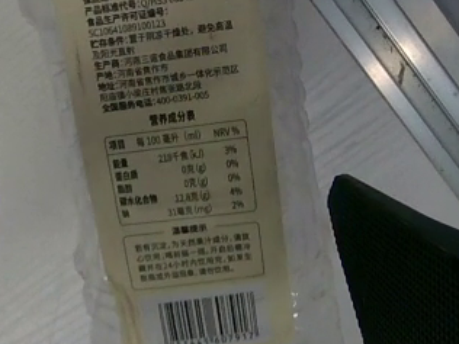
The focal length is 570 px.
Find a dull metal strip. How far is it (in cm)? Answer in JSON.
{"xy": [417, 67], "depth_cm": 22.3}
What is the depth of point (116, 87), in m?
0.144
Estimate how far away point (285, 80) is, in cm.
22.1
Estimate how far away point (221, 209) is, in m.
0.152
